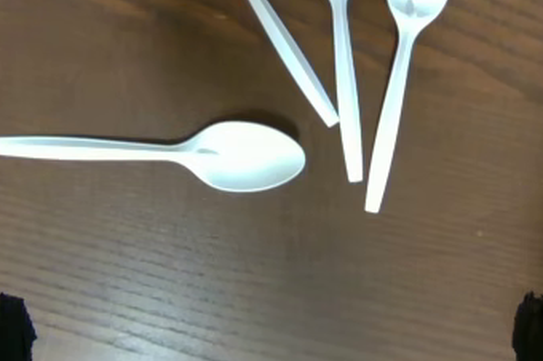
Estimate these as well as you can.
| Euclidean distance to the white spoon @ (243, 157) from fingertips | 7 inches |
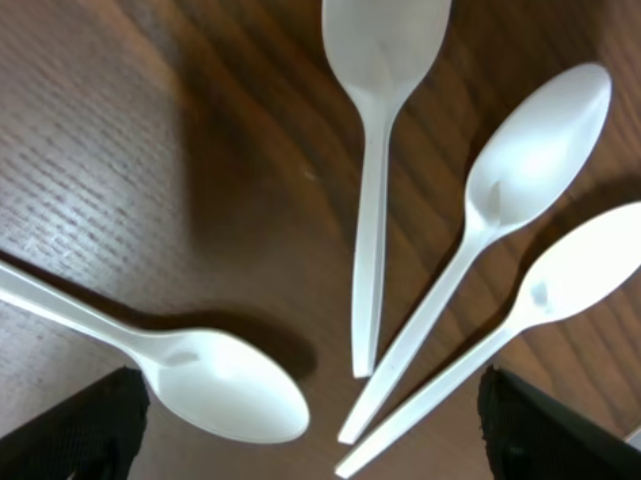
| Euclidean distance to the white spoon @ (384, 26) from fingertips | 4 inches |
